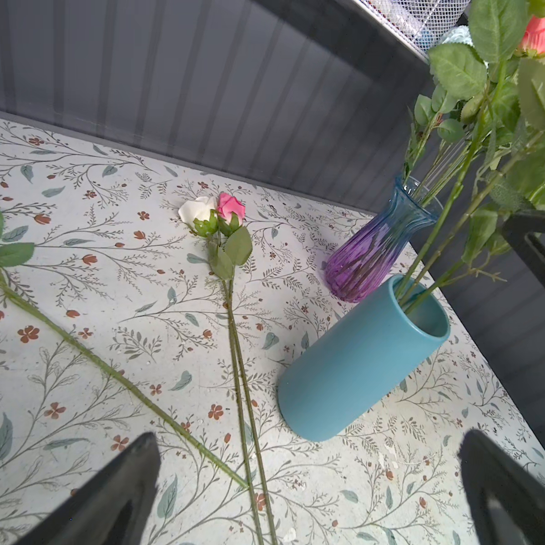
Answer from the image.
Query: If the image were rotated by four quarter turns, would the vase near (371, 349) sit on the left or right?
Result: right
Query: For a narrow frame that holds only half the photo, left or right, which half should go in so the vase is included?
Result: right
